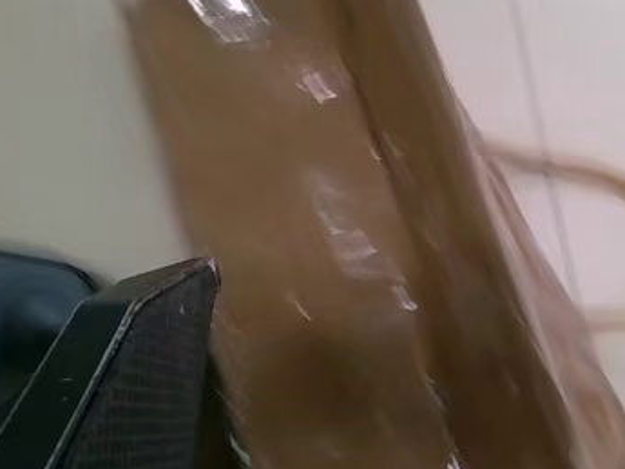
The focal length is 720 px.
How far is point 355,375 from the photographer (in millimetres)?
155

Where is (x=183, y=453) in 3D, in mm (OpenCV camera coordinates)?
(-15, 26, 87)

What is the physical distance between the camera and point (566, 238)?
0.854 ft

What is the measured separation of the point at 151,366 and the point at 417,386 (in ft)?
0.277

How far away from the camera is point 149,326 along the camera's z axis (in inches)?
3.10

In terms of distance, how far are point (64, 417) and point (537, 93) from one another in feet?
0.914

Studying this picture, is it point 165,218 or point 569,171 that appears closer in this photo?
point 165,218

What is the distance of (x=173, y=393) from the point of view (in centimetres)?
8.4

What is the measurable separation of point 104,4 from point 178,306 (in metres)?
0.156

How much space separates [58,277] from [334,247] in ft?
0.198

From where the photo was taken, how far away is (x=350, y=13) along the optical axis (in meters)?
0.174

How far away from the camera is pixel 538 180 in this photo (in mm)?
272

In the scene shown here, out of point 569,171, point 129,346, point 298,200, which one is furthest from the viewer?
point 569,171

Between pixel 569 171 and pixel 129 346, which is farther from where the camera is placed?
pixel 569 171

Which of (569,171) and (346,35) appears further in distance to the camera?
(569,171)

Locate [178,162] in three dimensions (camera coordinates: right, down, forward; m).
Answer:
(-0.035, -0.019, 0.190)

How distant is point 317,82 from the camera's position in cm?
17.9

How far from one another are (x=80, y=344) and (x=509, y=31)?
290mm

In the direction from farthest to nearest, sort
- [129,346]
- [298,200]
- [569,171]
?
1. [569,171]
2. [298,200]
3. [129,346]

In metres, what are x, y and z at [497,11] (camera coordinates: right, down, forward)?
(0.085, -0.102, 0.322)

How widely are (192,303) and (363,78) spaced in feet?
0.303

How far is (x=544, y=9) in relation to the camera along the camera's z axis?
1.125 ft

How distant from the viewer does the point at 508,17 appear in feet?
1.064
